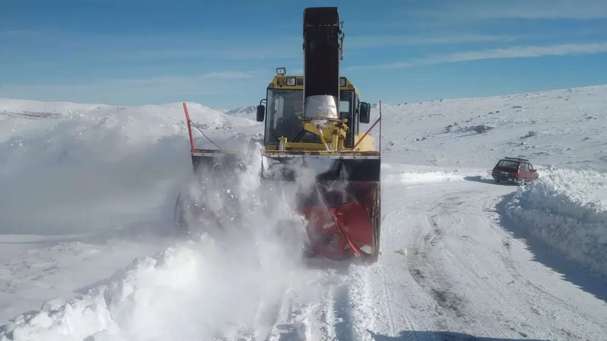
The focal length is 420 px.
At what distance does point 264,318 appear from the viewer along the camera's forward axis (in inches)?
169

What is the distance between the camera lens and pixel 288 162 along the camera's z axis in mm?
5934

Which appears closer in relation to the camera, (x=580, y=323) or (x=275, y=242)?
(x=580, y=323)

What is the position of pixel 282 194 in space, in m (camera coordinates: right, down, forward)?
(-0.30, 0.35, 5.96)

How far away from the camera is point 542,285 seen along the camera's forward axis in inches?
218

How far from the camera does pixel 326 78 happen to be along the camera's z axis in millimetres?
6789

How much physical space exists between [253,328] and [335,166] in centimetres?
267

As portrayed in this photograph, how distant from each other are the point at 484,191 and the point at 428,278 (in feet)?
43.7

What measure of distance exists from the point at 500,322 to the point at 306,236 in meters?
2.83

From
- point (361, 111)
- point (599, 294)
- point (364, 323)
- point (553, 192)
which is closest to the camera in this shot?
point (364, 323)

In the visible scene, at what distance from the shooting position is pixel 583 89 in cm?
7956

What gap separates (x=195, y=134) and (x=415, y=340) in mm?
28719

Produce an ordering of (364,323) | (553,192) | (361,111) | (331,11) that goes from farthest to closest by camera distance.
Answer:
(553,192)
(361,111)
(331,11)
(364,323)

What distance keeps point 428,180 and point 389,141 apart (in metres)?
31.8

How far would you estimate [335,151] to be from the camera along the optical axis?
608 cm

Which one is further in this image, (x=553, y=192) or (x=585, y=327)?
(x=553, y=192)

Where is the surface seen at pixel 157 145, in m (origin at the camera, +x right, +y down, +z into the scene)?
(-3.54, -0.61, 10.09)

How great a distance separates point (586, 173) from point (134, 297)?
964 inches

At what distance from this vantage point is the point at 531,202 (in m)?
11.8

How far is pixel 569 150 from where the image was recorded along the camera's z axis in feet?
121

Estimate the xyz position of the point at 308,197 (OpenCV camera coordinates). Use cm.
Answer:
(7, 40, 614)

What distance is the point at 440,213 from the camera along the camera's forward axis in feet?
37.0

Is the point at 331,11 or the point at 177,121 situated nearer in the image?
the point at 331,11
